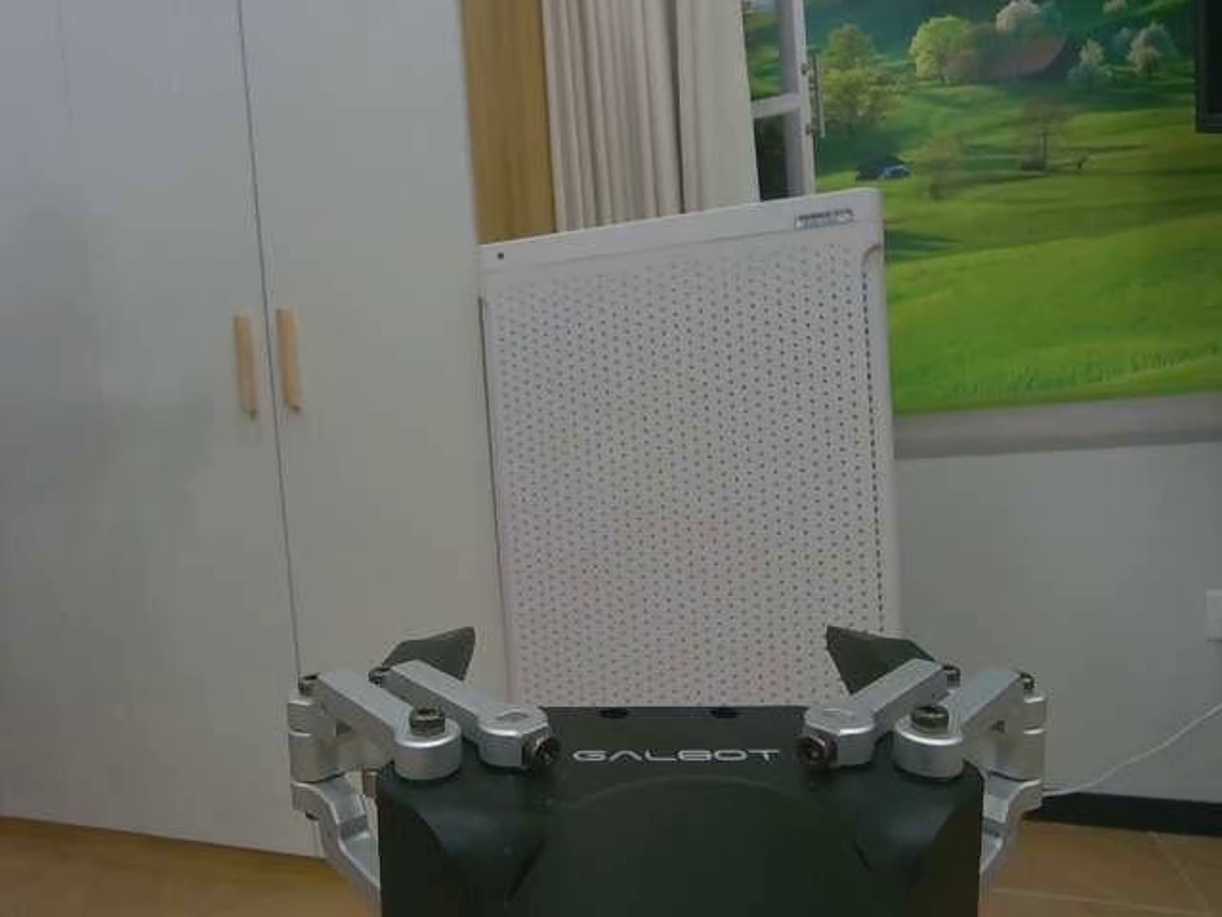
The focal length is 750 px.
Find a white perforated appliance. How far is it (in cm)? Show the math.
Location: (690, 390)
Edge pixels: (495, 464), (890, 443)
Span in pixels = √((890 − 495)² + (464 − 443)²) = 396 px
Real span ≈ 53.2 cm
Distance from the camera = focal length × real span ÷ span in pixels = 750 × 53.2 ÷ 396 = 100.8 cm
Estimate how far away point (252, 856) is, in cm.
140.1
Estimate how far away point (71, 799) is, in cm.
145.6
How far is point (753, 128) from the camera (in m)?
1.444
